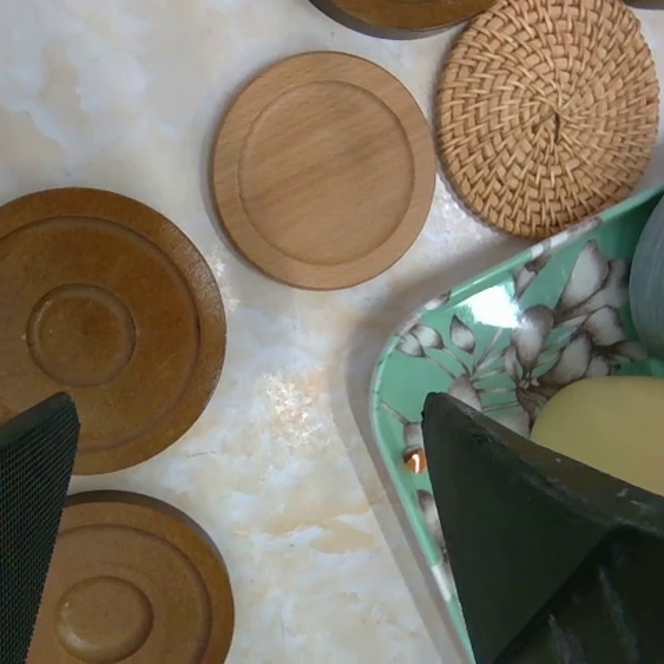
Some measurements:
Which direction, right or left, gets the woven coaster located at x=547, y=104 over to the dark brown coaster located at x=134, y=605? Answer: left
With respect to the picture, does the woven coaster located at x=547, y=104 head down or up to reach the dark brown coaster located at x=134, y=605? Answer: down
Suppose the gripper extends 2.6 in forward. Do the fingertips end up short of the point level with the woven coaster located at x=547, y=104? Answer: yes
